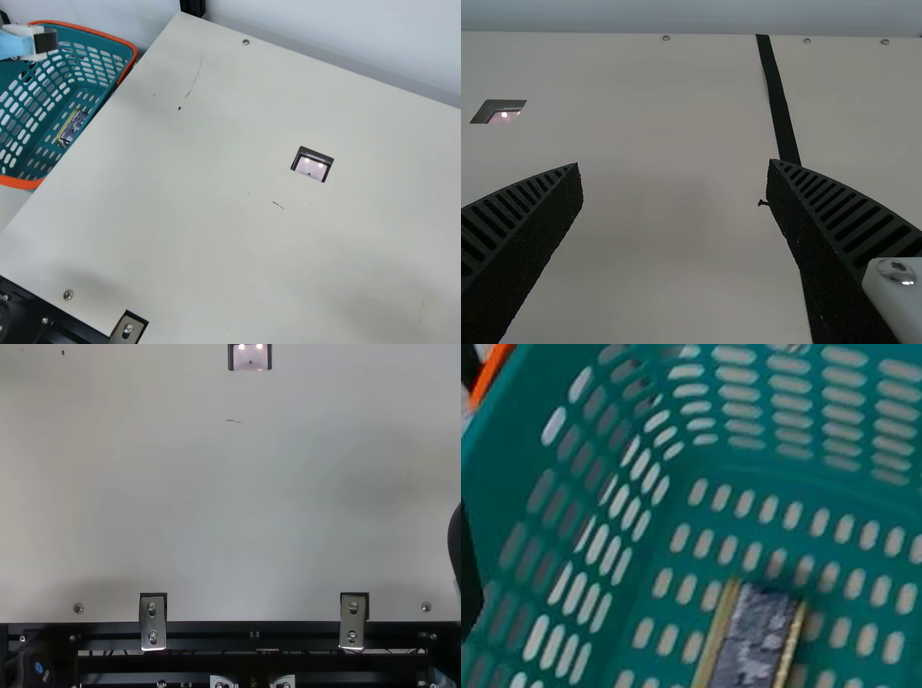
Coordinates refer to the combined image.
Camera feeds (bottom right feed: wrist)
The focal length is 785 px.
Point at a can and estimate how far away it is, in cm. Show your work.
Position in the image: (748, 667)
Edge pixels: (705, 651), (787, 675)
Span in pixels = sqrt((787 - 705)^2 + (675 - 651)^2) = 85 px
Physical span ≈ 5.2 cm
Distance = focal length * physical span / span in pixels = 785 * 5.2 / 85 = 48.0 cm
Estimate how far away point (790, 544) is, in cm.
55.6
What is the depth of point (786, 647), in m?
0.473
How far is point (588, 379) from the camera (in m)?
0.452
